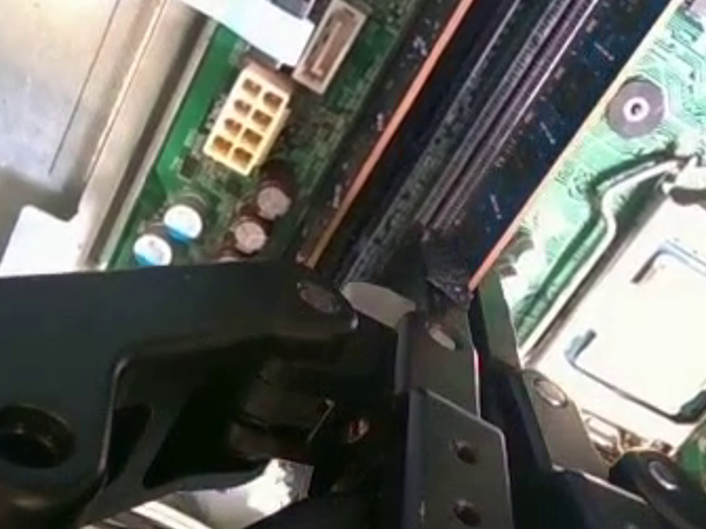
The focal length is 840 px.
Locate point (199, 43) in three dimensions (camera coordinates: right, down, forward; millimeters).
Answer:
(-31, -45, 179)

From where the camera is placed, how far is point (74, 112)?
0.636 ft

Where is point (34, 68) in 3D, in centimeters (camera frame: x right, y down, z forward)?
(-6.9, -4.2, 19.1)

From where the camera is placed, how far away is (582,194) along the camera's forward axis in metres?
0.178

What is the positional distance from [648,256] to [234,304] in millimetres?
110

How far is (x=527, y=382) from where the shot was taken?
0.413 feet

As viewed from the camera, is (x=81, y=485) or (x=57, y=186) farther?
(x=57, y=186)

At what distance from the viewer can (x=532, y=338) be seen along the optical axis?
190 millimetres

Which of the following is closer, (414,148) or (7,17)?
(414,148)

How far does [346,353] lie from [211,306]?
2.1 centimetres

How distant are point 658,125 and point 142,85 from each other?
0.110 meters

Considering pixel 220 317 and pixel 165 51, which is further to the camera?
pixel 165 51

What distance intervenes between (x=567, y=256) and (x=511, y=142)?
0.122ft

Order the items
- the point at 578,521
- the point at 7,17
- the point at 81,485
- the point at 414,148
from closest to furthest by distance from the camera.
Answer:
the point at 81,485
the point at 578,521
the point at 414,148
the point at 7,17

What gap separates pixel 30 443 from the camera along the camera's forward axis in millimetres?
73

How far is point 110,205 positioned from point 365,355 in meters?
0.101

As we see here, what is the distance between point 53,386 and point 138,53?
123 millimetres

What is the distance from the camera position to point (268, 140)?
16.4 cm

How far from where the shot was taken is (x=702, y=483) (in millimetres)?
207

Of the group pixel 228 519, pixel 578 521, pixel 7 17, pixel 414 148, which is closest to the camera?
pixel 578 521

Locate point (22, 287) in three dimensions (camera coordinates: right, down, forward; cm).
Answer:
(-3.4, 0.3, 8.8)

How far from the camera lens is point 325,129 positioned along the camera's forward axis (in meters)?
0.171

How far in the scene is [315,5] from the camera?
15.9 cm
